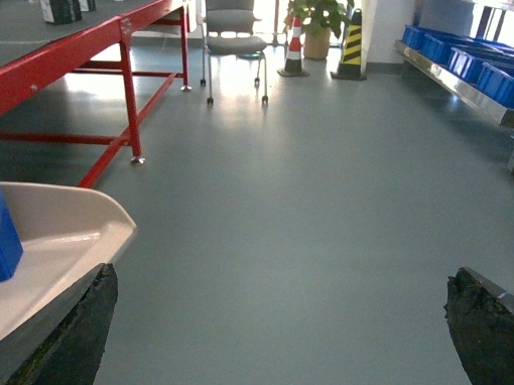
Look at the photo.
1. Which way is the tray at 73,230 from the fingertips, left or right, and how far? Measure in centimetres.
13.7 centimetres to the left.
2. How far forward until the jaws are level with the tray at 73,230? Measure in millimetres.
~161 millimetres.
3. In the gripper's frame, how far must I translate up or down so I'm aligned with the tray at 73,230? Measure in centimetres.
10.4 centimetres down.
